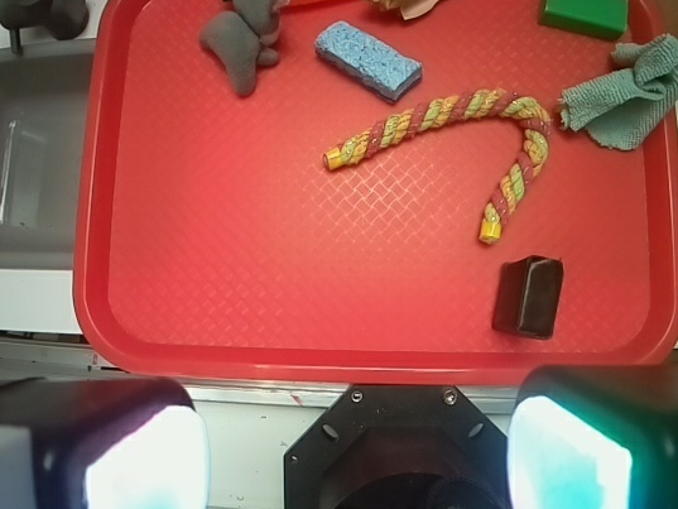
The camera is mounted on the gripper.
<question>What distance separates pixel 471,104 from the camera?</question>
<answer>~0.279 meters</answer>
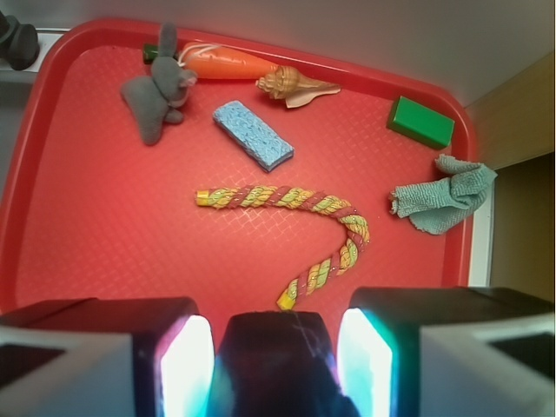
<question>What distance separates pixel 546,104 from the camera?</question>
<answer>~0.191 meters</answer>
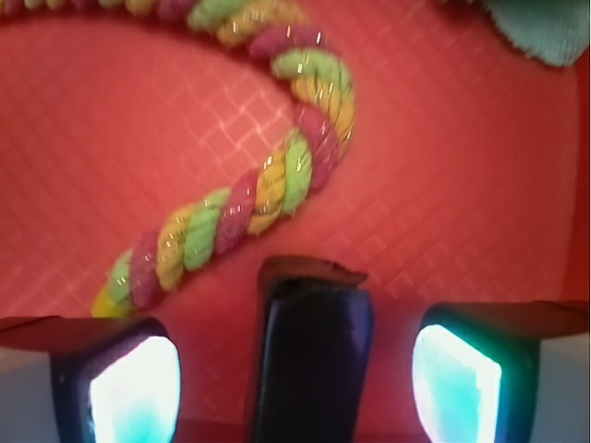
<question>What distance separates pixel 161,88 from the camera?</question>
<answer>~0.096 meters</answer>
